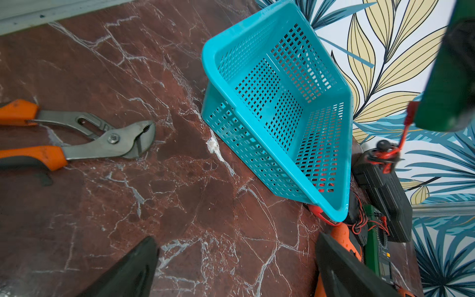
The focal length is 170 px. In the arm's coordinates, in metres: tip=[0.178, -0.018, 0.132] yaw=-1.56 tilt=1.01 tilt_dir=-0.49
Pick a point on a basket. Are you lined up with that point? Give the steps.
Basket: pixel (277, 104)
Where the gripper would land if it went straight down: (169, 229)
Offset right in the image ≈ 0.212 m
Offset up in the image ≈ 0.242 m
Image right, in the arm's axes = (cos(yaw), sin(yaw)) = (cos(-1.56), sin(-1.56)) = (0.011, -1.000)
Image up, in the arm's axes = (-sin(yaw), cos(yaw)) = (1.000, 0.011)
Move = offset right × image right + offset up × image up = 0.212 × (0.011, -1.000) + 0.242 × (1.000, 0.011) = (0.244, -0.209) m
New position = tip + move = (0.178, -0.018) + (0.244, -0.209) = (0.422, -0.227) m
Distance to move = √(0.244² + (-0.209)²) = 0.321 m
Lined up (within 0.02 m)? 0.321 ≥ 0.02, so no
